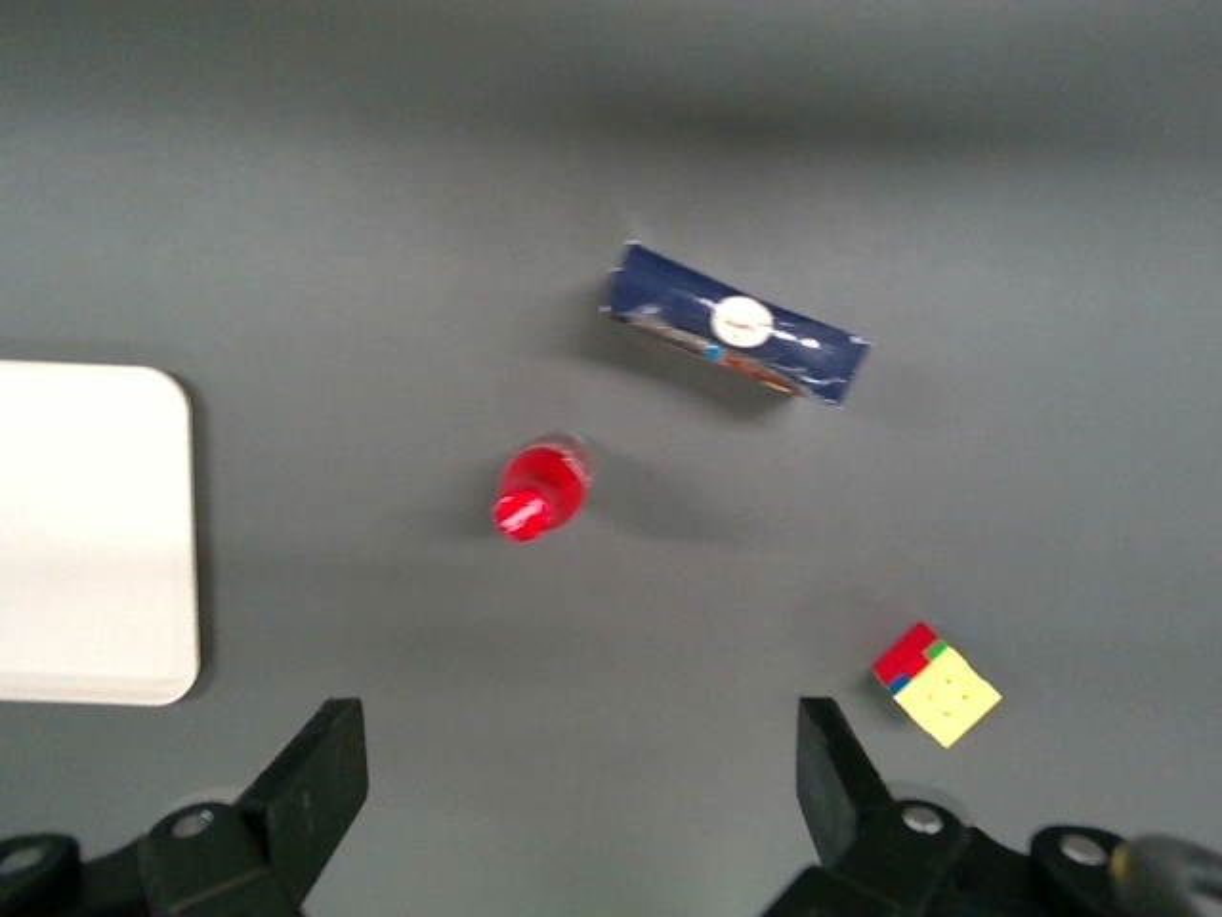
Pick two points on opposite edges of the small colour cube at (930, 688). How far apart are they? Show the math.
True size ≈ 5.5 cm
Opposite edges: (908, 711), (962, 657)
Size in the image = √((962 − 908)² + (711 − 657)²) = 76 px
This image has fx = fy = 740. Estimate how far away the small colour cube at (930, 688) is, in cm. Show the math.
Depth = focal length × true size / size in the image = 740 × 5.5 / 76 = 53.6 cm
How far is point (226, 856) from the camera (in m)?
0.093
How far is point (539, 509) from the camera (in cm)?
38.0
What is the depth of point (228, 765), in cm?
59.8
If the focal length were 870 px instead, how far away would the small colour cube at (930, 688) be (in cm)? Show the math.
Depth = focal length × true size / size in the image = 870 × 5.5 / 76 = 63.0 cm
